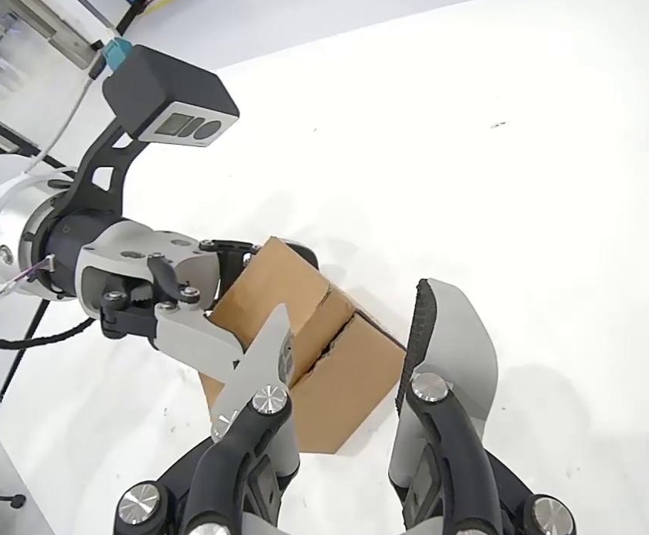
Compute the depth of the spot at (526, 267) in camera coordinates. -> 0.201m
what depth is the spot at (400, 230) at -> 0.265m
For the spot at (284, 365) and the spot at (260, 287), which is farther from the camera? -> the spot at (260, 287)
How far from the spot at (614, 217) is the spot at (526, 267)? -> 0.054m
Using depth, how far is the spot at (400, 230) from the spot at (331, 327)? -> 0.117m
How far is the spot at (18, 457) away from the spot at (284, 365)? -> 0.519m
